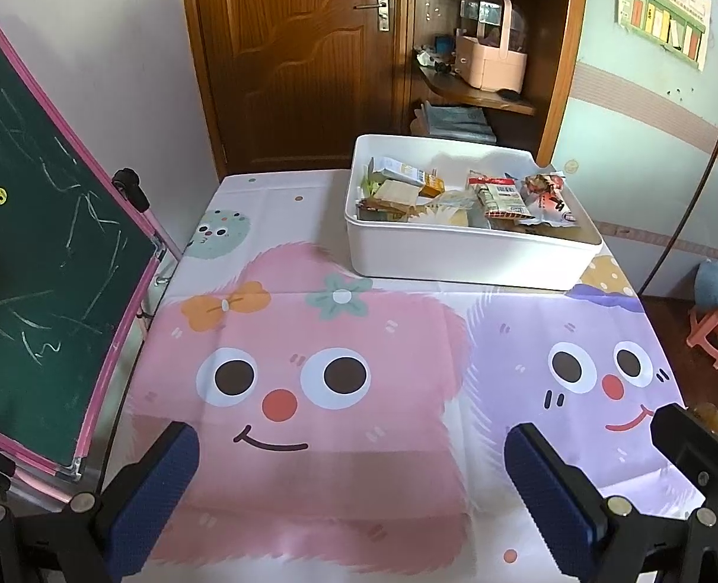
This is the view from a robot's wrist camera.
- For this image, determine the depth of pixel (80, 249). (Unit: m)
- 0.485 meters
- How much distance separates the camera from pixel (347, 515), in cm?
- 25.5 centimeters
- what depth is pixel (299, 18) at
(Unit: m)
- 1.156 meters
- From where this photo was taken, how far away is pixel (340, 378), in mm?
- 346 millimeters
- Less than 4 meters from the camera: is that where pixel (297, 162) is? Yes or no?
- yes
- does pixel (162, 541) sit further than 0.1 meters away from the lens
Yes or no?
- yes
